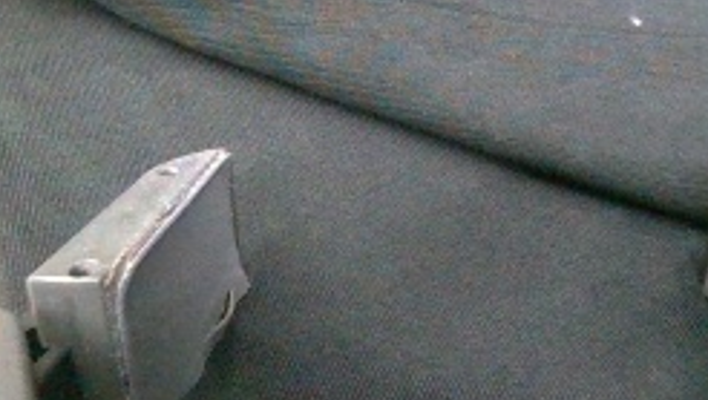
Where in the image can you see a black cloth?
[384, 30]
